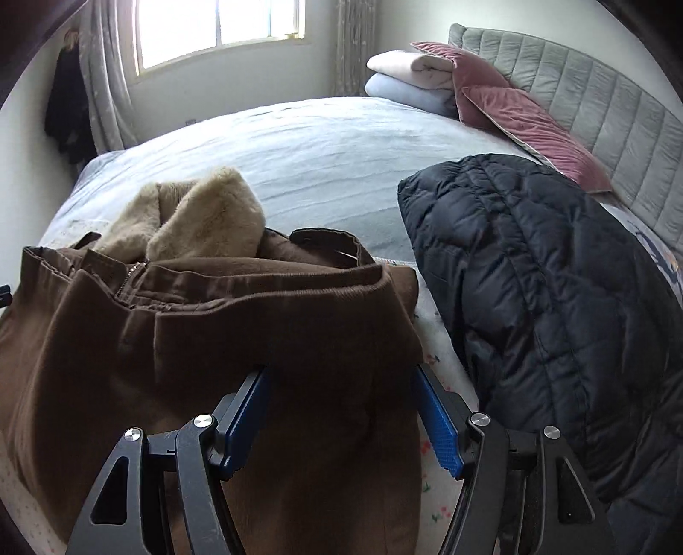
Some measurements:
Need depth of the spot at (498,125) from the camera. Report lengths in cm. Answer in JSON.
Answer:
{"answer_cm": 68.7}
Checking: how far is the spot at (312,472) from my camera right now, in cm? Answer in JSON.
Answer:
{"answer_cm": 12.0}
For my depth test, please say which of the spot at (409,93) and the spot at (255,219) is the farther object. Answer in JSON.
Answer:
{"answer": "spot at (409,93)"}
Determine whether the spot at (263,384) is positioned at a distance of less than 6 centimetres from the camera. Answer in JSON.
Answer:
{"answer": false}
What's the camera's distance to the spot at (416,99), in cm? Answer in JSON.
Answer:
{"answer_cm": 86.1}
